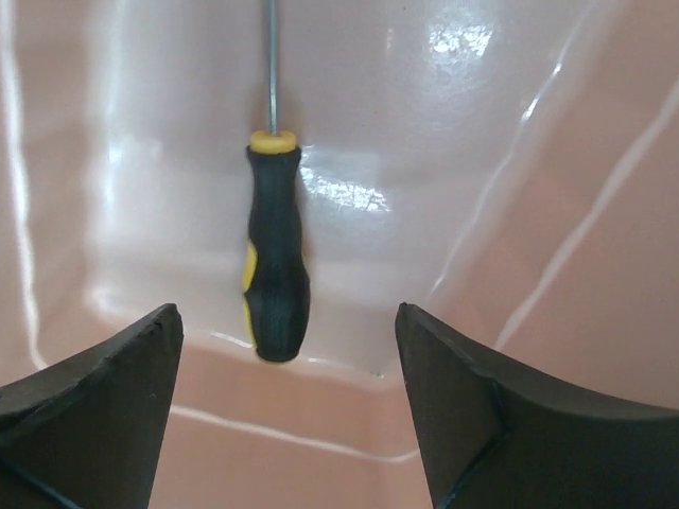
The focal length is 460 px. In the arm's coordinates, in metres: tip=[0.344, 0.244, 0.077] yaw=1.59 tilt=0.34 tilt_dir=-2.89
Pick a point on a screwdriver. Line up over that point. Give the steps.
Screwdriver: at (276, 255)
Spot straight below the gripper: (302, 235)
Gap right in the picture ≈ -0.011 m
Gap up in the picture ≈ -0.006 m
Picture right, in the arm's axes = (cos(yaw), sin(yaw)) = (cos(1.59), sin(1.59)) = (-0.019, 1.000)
Picture up, in the arm's axes = (-sin(yaw), cos(yaw)) = (-1.000, -0.019)
Move = gap right × picture right + gap up × picture up = -0.011 × (-0.019, 1.000) + (-0.006) × (-1.000, -0.019) = (0.006, -0.011) m
New position = tip + move = (0.344, 0.244) + (0.006, -0.011) = (0.350, 0.233) m
Distance to move = √(0.006² + (-0.011)²) = 0.013 m
Lined up to begin with (within 0.02 m)? 0.013 < 0.02, so yes
